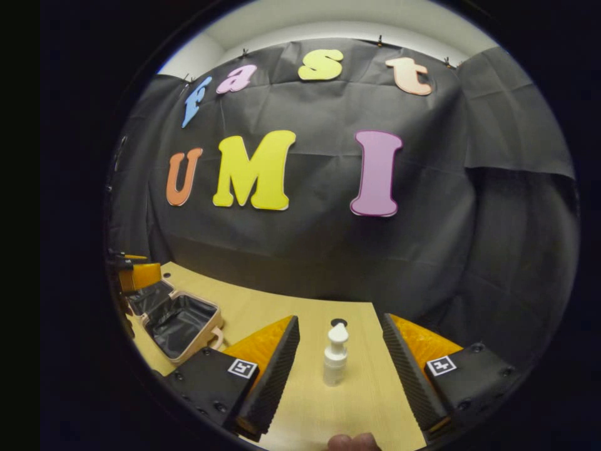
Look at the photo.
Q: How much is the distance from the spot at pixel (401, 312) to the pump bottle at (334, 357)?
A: ~56 centimetres
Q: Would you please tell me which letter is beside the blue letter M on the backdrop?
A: The letter M is actually yellow rather than blue, and it hangs between the letters U and I.
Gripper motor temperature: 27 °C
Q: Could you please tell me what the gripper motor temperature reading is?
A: The gripper motor temperature reads 27 °C.
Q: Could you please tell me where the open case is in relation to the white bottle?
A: The open case is to the left of the white bottle.
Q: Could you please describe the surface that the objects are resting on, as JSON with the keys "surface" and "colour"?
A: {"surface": "table", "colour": "light wood"}
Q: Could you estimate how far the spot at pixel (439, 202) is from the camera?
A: ~62 centimetres
